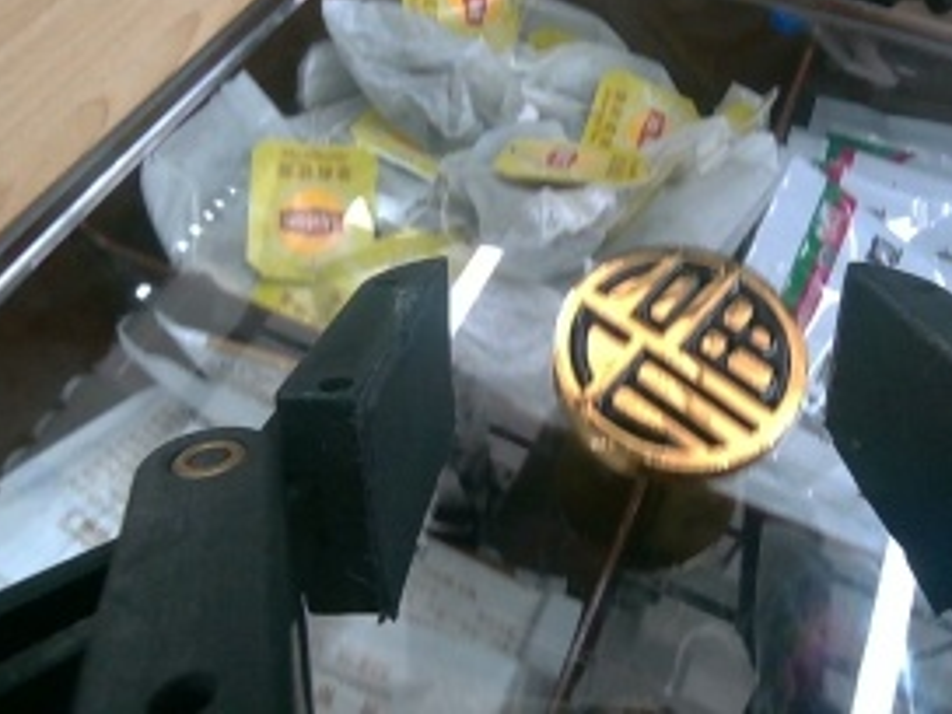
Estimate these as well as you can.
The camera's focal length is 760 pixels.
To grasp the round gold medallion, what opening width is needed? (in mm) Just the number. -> 32
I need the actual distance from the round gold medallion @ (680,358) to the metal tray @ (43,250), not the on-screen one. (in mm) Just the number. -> 127
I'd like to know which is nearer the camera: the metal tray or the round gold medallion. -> round gold medallion
